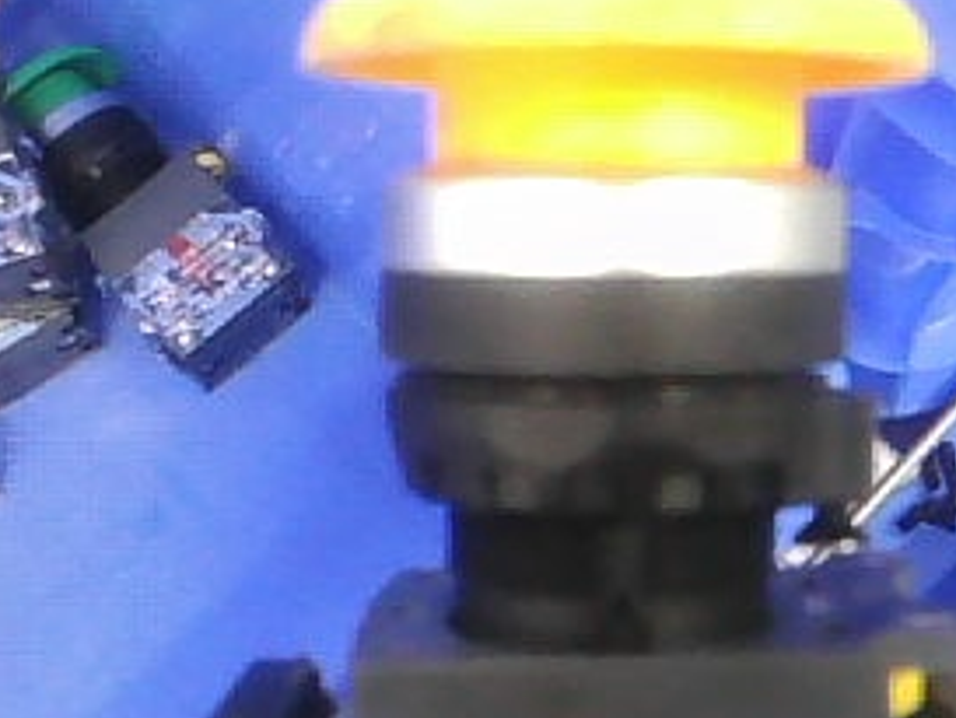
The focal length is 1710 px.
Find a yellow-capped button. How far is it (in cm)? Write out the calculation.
Position in the image: (611, 61)
Edge pixels: (306, 61), (929, 61)
Apparent span = 929 - 306 = 623 px
True span: about 3.7 cm
Depth = focal length * true span / apparent span = 1710 * 3.7 / 623 = 10.2 cm
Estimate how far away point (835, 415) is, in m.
0.104
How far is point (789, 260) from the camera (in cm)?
10.1
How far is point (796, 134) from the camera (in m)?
0.104
